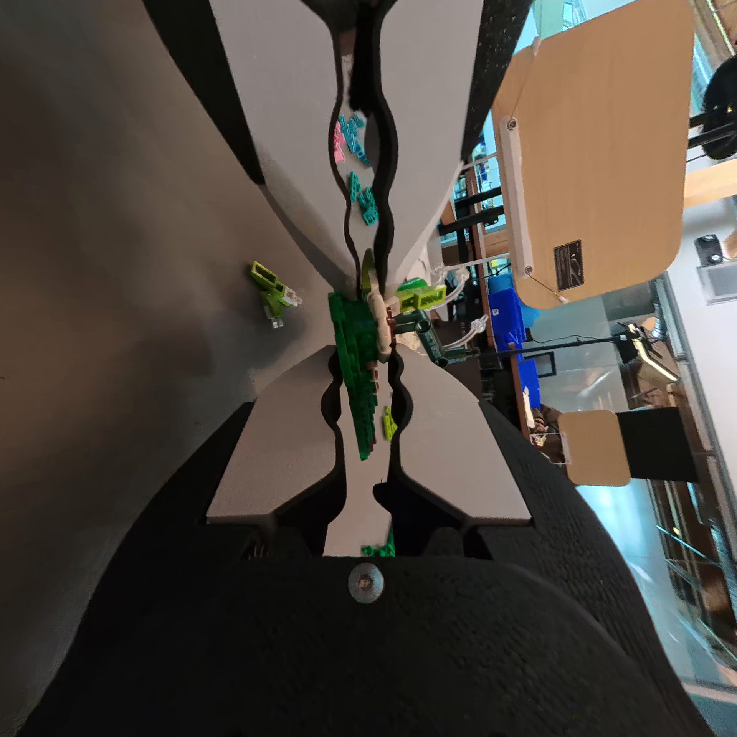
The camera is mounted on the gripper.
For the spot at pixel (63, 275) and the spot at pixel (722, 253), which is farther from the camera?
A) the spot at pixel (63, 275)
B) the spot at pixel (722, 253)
B
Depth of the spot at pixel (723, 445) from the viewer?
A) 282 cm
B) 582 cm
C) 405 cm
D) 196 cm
A
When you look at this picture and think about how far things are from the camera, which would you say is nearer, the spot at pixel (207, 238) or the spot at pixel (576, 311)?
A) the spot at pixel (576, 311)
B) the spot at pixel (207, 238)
B
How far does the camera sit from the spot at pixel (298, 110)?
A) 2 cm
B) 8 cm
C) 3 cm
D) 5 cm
B
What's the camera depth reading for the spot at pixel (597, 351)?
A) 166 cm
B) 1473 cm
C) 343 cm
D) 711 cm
C
